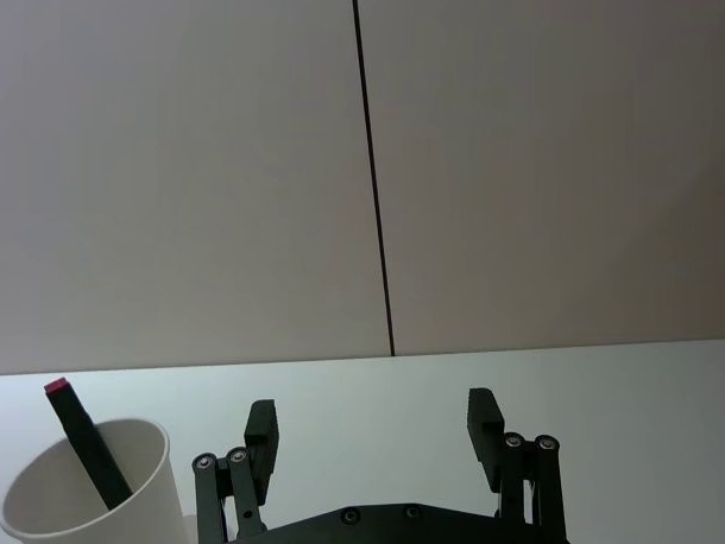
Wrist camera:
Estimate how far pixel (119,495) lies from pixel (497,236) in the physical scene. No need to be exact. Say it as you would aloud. thirty-eight centimetres
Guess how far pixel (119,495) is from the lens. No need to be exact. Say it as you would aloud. thirty centimetres
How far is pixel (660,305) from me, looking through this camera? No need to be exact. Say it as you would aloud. forty-eight centimetres
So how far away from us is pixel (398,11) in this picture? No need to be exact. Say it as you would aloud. thirty-nine centimetres
